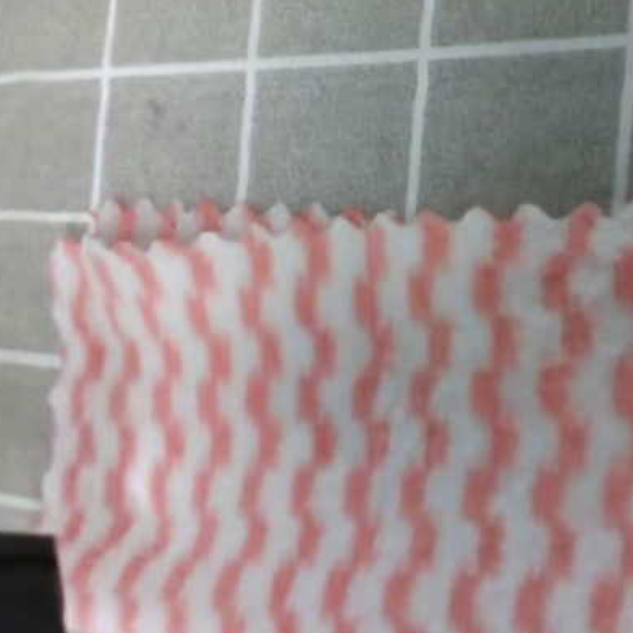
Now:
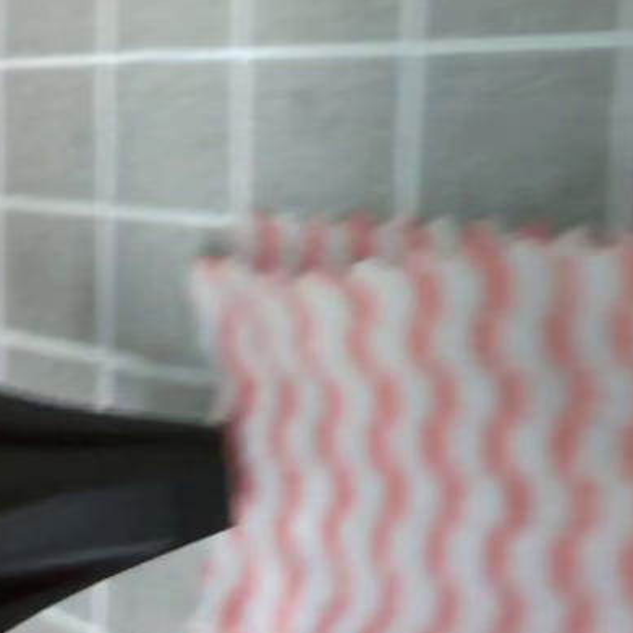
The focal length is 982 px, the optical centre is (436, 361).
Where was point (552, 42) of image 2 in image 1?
[365, 58]
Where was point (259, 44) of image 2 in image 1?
[118, 64]
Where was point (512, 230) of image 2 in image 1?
[333, 211]
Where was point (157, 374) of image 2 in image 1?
[13, 360]
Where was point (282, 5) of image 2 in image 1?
[143, 32]
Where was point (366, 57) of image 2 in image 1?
[214, 73]
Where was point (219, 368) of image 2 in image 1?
[72, 348]
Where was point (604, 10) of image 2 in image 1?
[405, 32]
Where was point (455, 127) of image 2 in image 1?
[287, 127]
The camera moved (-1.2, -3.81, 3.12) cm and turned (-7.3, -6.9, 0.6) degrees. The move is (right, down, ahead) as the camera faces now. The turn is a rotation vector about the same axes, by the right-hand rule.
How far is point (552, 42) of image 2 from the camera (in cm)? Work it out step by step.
Match in image 1: (365, 58)
Lens distortion: small
Without the rotation = (365, 58) rotated by (7.3, 6.9, -0.6) degrees = (479, -85)
Parallax in y = -85 - 42 = -127 px
Pixels from centre = -85 - 361 = -446 px
Depth = (focal length × move down - pixels from centre × move ahead) / parallax = (982 × (-3.81) - (-446) × 3.12) / (-127) = (-3741.42 - (-1391.52)) / (-127) = -2349.9 / (-127) = 18.5 cm
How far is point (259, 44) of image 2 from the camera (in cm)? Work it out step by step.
Match in image 1: (118, 64)
Lens distortion: small
Without the rotation = (118, 64) rotated by (7.3, 6.9, -0.6) degrees = (229, -64)
Parallax in y = -64 - 44 = -108 px
Pixels from centre = -64 - 361 = -425 px
Depth = (focal length × move down - pixels from centre × move ahead) / parallax = (982 × (-3.81) - (-425) × 3.12) / (-108) = (-3741.42 - (-1326)) / (-108) = -2415.42 / (-108) = 22.4 cm
